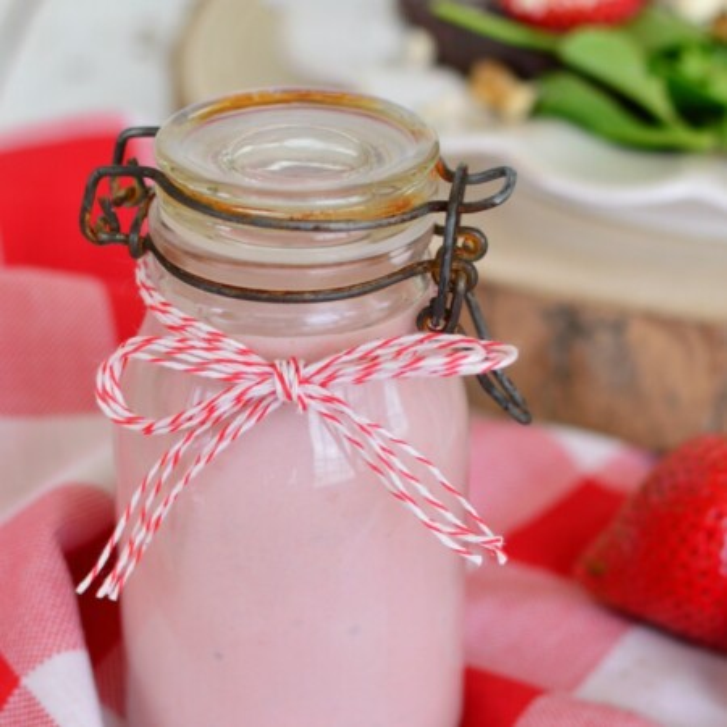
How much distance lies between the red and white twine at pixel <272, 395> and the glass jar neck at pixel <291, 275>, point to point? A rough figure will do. Approximately 2 centimetres.
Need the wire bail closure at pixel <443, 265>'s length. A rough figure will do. Probably 7 centimetres.
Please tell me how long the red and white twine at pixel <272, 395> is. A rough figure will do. 7 centimetres, roughly.
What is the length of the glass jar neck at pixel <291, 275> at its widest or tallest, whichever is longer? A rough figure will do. Approximately 4 centimetres.
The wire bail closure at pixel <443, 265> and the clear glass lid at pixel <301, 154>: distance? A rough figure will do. Around 3 centimetres, point to point.
